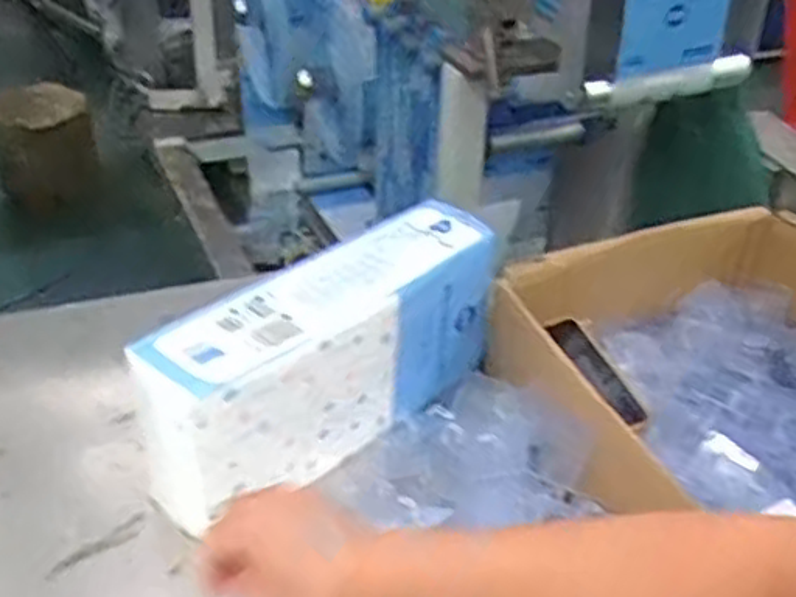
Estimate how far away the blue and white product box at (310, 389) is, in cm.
78.4
